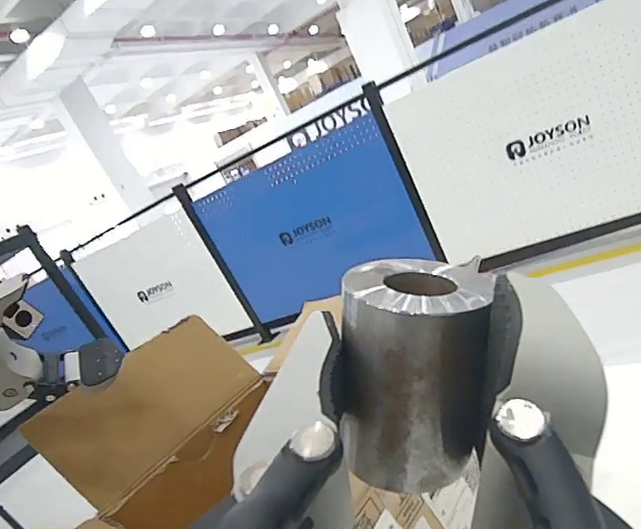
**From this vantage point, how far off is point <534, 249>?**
244.1 cm.

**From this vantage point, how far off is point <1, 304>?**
46.7 cm.

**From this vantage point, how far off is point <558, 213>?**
228.4 cm.

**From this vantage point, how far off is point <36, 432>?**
52.8 cm.

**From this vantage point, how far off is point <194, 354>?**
62.2 cm.

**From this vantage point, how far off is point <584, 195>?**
218.6 cm.

